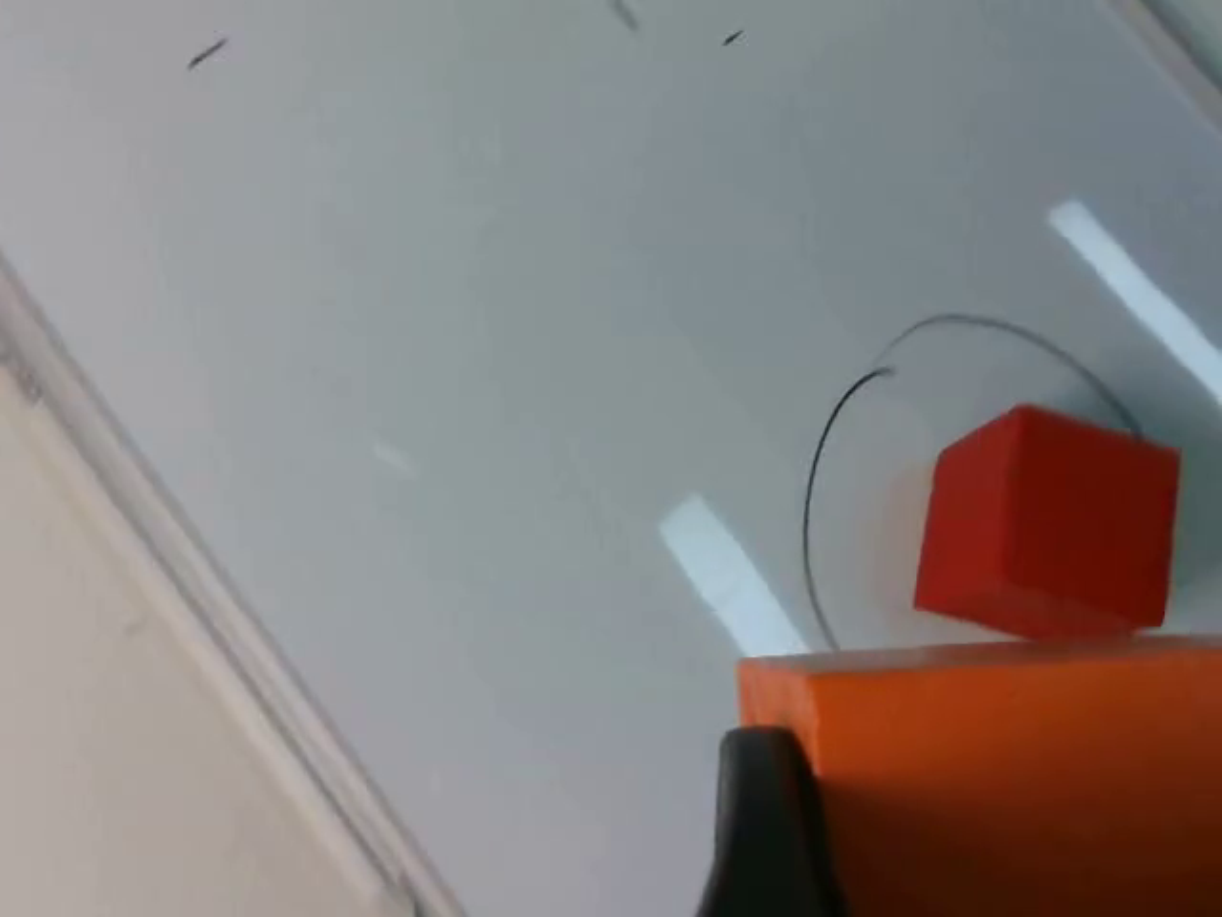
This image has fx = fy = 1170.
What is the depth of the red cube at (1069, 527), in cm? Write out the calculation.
Real size ≈ 6.7 cm
Edge pixels: (930, 505), (1172, 544)
Apparent size = sqrt((1172 - 930)^2 + (544 - 505)^2) = 245 px
Distance = focal length * real size / apparent size = 1170 * 6.7 / 245 = 32.0 cm
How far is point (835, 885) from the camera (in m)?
0.085
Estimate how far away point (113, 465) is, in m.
0.335
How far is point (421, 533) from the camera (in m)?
0.342
